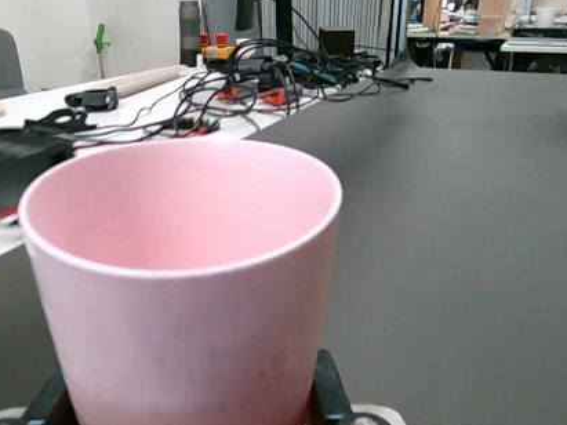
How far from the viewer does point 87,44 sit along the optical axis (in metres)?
2.705

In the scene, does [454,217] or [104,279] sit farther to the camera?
[454,217]

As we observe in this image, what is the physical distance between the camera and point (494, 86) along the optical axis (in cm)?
129.3

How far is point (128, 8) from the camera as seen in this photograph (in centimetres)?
259.9

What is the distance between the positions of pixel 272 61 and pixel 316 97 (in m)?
0.188

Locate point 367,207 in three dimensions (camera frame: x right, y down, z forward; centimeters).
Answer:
(8.4, -0.5, 55.3)

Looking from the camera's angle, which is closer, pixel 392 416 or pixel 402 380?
pixel 392 416

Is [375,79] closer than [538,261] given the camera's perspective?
No

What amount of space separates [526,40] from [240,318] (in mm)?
2858

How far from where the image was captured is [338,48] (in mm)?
1531

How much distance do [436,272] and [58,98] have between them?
102.3cm

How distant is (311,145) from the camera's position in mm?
778

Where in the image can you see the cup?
[188, 318]

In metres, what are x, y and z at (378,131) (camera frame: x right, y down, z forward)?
(0.149, -0.129, 0.864)

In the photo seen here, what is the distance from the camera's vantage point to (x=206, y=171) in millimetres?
145

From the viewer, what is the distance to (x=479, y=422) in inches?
11.04

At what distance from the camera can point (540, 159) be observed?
2.358ft

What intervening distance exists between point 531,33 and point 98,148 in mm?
2580
